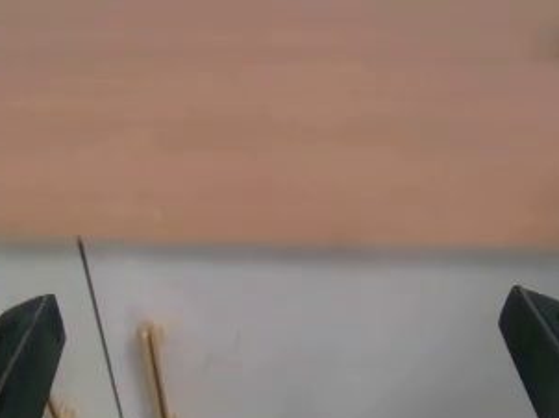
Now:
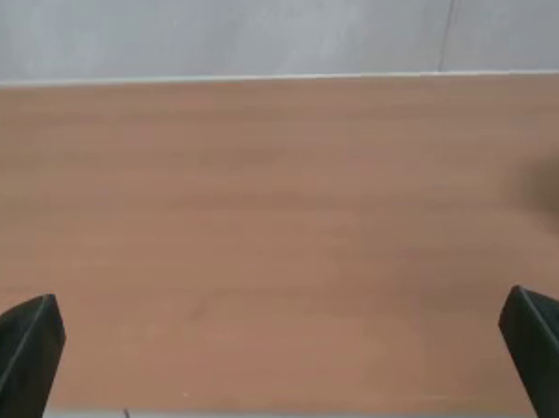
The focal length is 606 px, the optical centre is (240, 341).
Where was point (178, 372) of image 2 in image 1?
[149, 196]
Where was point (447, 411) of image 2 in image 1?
[489, 246]
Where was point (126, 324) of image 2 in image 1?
[88, 155]
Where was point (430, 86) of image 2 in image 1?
out of view
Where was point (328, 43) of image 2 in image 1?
out of view
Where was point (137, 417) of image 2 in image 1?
[96, 255]
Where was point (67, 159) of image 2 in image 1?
[38, 30]
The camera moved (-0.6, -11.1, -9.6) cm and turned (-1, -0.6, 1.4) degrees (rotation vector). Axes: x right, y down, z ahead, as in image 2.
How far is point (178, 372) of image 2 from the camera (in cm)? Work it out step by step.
Same point in image 1: (149, 196)
Lens distortion: small
With the camera's turn undone = (149, 196) rotated by (1, 0.6, -1.4) degrees = (151, 187)
Disparity in y = 187 - 372 = -185 px
Pixels from centre = 187 - 341 = -154 px
Depth = (focal length · move down - pixels from centre · move ahead) / disparity = (606 · (-11.1) - (-154) · (-9.6)) / (-185) = (-6726.6 - 1478.4) / (-185) = -8205 / (-185) = 44.4 cm
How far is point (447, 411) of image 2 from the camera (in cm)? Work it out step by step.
Same point in image 1: (489, 246)
Lens distortion: small
With the camera's turn undone = (489, 246) rotated by (1, 0.6, -1.4) degrees = (495, 229)
Disparity in y = 229 - 411 = -182 px
Pixels from centre = 229 - 341 = -112 px
Depth = (focal length · move down - pixels from centre · move ahead) / disparity = (606 · (-11.1) - (-112) · (-9.6)) / (-182) = (-6726.6 - 1075.2) / (-182) = -7801.8 / (-182) = 42.9 cm
